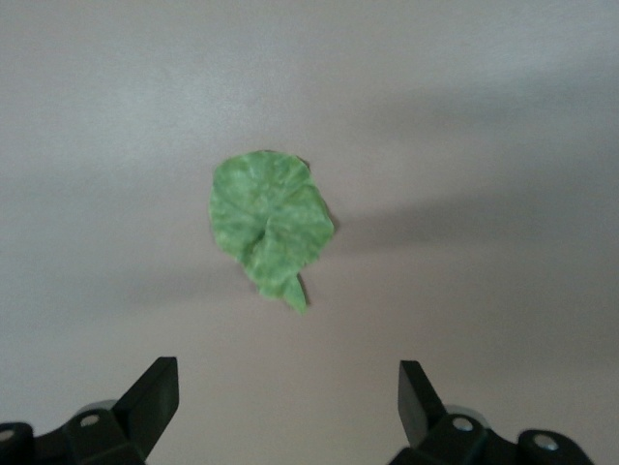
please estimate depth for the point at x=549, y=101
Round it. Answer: Roughly 29 centimeters
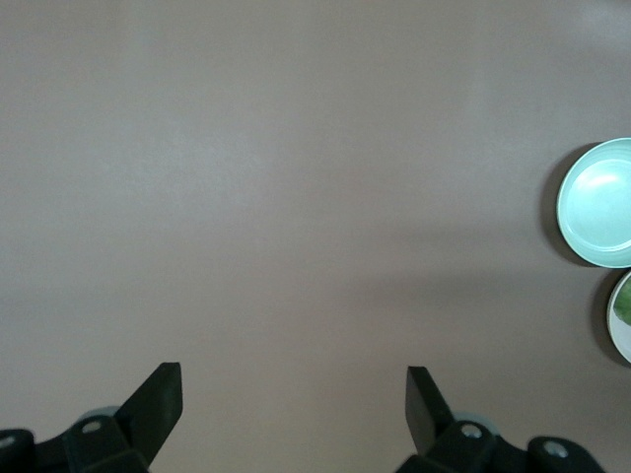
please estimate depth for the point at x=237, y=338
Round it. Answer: Roughly 62 centimeters
